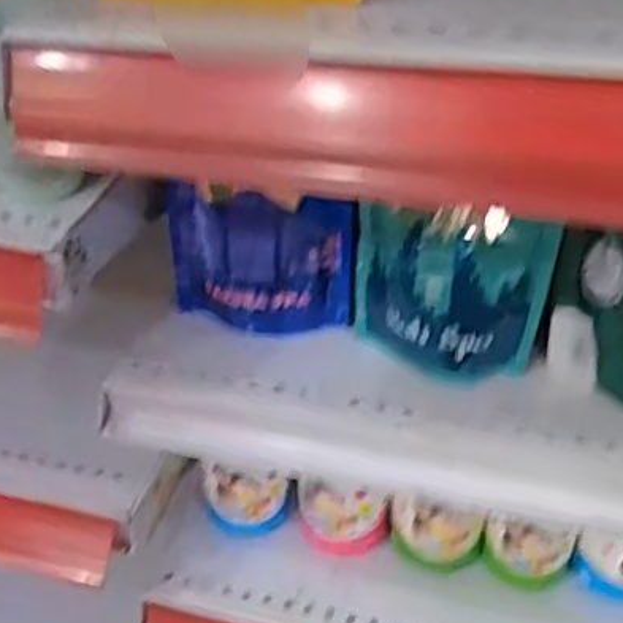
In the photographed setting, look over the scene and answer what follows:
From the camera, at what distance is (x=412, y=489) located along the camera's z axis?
418 mm

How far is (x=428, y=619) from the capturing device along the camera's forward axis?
19.67 inches

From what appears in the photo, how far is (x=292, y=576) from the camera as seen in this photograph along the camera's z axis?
52.5cm

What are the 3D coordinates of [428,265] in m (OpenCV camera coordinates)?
(0.051, -0.019, 0.411)

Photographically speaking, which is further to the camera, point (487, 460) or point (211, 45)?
point (487, 460)

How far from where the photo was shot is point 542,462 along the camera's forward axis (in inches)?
15.79

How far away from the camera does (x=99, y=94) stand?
1.193 ft

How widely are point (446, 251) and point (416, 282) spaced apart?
0.87 inches

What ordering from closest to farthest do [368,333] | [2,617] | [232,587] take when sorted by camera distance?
[368,333]
[232,587]
[2,617]

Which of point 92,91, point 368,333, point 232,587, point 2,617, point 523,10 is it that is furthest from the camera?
point 2,617

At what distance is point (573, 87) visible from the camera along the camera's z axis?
395mm

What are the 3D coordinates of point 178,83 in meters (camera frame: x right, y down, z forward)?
(-0.055, -0.092, 0.381)

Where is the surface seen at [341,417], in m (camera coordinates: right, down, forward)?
(0.014, 0.050, 0.420)

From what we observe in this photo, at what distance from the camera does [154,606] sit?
527mm

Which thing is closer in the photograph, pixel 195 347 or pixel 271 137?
pixel 271 137

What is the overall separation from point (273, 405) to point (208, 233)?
0.298 ft

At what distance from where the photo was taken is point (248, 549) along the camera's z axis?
0.543m

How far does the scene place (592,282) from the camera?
1.322ft

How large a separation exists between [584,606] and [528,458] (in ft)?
0.486

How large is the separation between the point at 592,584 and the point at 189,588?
0.233 meters

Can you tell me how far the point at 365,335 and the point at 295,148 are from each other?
4.01 inches

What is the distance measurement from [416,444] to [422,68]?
0.520ft

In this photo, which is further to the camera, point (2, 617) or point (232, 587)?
point (2, 617)
